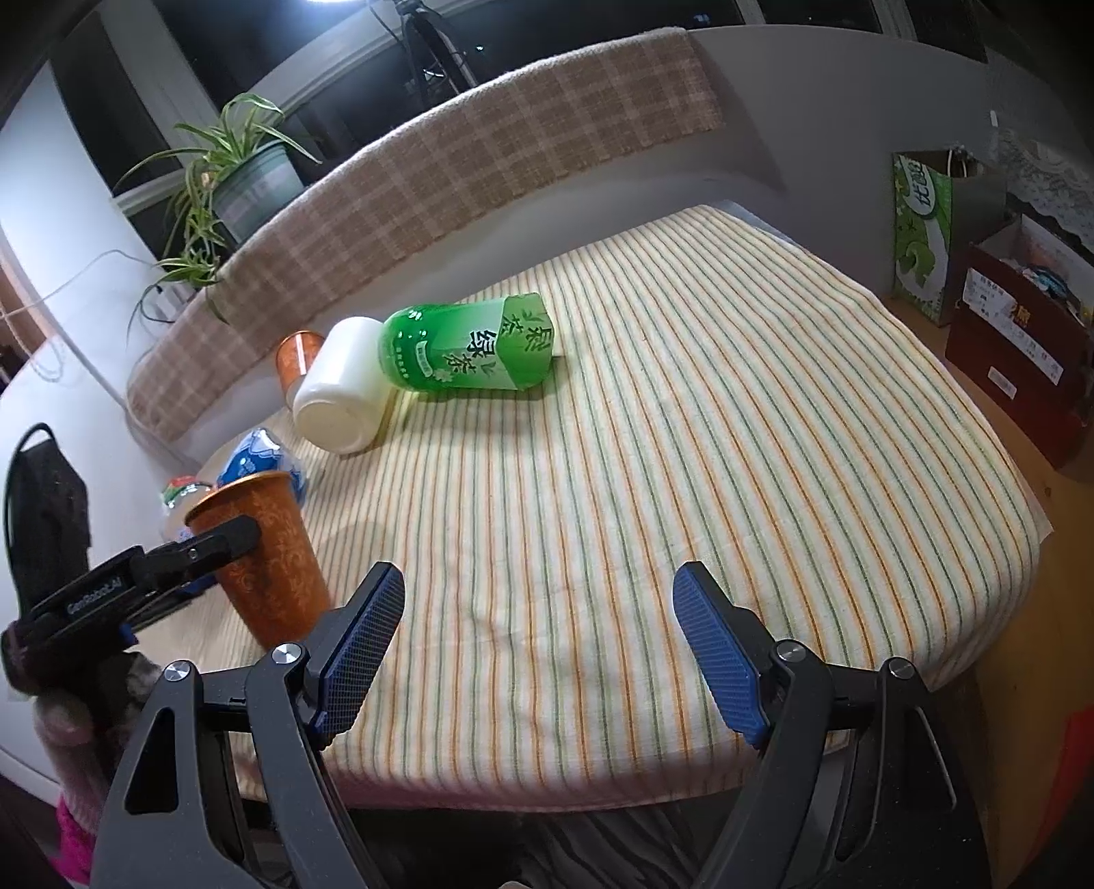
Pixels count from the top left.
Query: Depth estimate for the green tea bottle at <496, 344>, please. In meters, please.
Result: approx. 0.227 m
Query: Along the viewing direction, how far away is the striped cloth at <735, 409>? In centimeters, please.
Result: approx. 19.2 cm
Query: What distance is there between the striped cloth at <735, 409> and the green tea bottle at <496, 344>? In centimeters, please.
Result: approx. 13.1 cm
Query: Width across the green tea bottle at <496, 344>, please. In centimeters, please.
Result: approx. 5.4 cm
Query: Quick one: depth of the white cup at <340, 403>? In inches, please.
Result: approx. 10.6 in
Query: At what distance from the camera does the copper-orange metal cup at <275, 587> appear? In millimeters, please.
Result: approx. 173 mm
